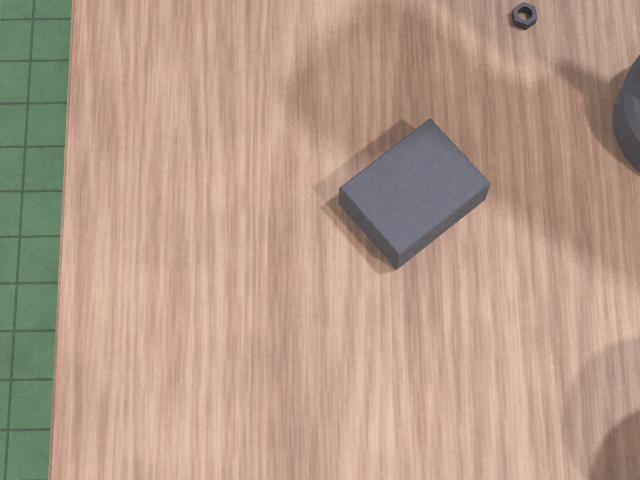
Q1. If I'm looking through this camera, how far away is the spot at (71, 161) in cm? A rough figure will do.
A1. 72 cm.

Q2. Estimate the real-world distance between the spot at (428, 167) and the nut at (524, 9). Report lengths in cm. A rough figure will do.
A2. 12 cm.

Q3. Find out if the spot at (413, 226) is farther than 200 cm from the camera
Answer yes or no.
A3. No.

Q4. Camera distance of the nut at (524, 9) in cm? A rough figure will do.
A4. 75 cm.

Q5. What's the camera depth reading for the box at (413, 193) in cm? A rough figure will do.
A5. 69 cm.

Q6. Checking: how far is the spot at (333, 154) from my camera right now in cm? A rough figure will do.
A6. 73 cm.

Q7. How far back from the lens is the spot at (428, 167) in cm? A rough figure will do.
A7. 70 cm.

Q8. For the log: distance between the box at (413, 193) and the spot at (413, 226) in cm? A rough figure will do.
A8. 2 cm.

